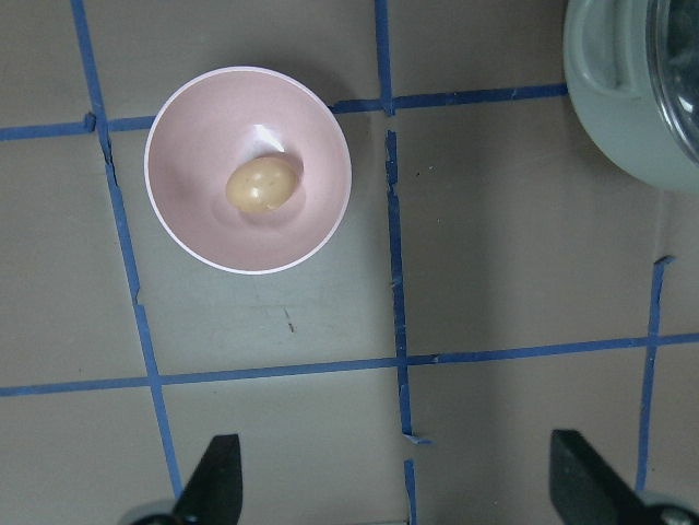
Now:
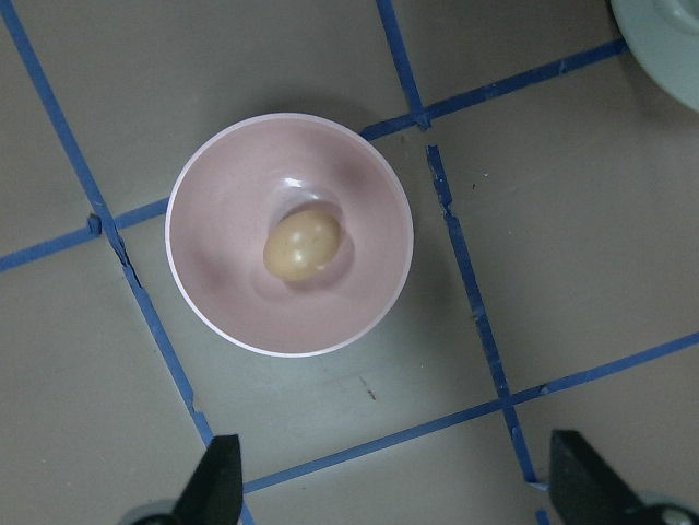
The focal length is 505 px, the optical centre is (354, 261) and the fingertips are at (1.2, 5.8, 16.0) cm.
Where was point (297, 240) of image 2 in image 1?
[257, 179]
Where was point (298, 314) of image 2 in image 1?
[244, 241]
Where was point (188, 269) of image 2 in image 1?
[159, 180]
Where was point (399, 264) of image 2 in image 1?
[335, 219]
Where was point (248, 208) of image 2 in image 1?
[224, 142]
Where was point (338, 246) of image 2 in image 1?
[291, 194]
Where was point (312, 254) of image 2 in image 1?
[267, 194]
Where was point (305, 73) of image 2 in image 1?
[300, 41]
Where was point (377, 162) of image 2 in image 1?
[335, 132]
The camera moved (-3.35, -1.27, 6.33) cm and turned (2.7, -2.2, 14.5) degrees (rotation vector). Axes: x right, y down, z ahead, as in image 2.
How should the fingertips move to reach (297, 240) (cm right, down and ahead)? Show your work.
In image 1: (257, 179)
Lens distortion: small
Without the rotation = (257, 179) rotated by (-2.7, 2.2, -14.5) degrees = (263, 228)
Shift in x = 263 - 297 = -34 px
Pixels from centre = 263 - 354 = -91 px
Depth = (focal length * move right - pixels from centre * move ahead) / shift = (505 * (-3.35) - (-91) * 6.33) / (-34) = (-1691.75 - (-576.03)) / (-34) = -1115.72 / (-34) = 32.8 cm
Right of the camera = (x - centre x) * depth / focal length = (297 - 354) * 32.8 / 505 = -3.7 cm
Down from the camera = (y - centre y) * depth / focal length = (240 - 261) * 32.8 / 505 = -1.4 cm
From the fingertips = (right, down, depth) - fingertips = (-3.7, -1.4, 32.8) - (1.2, 5.8, 16.0) = (-4.9, -7.2, 16.8) cm
Is that point where the fingertips would close? no
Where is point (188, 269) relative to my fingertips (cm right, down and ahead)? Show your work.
In image 1: (159, 180)
Lens distortion: small
Without the rotation = (159, 180) rotated by (-2.7, 2.2, -14.5) degrees = (171, 253)
Shift in x = 171 - 188 = -17 px
Pixels from centre = 171 - 354 = -183 px
Depth = (focal length * move right - pixels from centre * move ahead) / shift = (505 * (-3.35) - (-183) * 6.33) / (-17) = (-1691.75 - (-1158.39)) / (-17) = -533.36 / (-17) = 31.4 cm
Right of the camera = (x - centre x) * depth / focal length = (188 - 354) * 31.4 / 505 = -10.3 cm
Down from the camera = (y - centre y) * depth / focal length = (269 - 261) * 31.4 / 505 = 0.5 cm
From the fingertips = (right, down, depth) - fingertips = (-10.3, 0.5, 31.4) - (1.2, 5.8, 16.0) = (-11.5, -5.3, 15.4) cm
Is that point where the fingertips would close? no
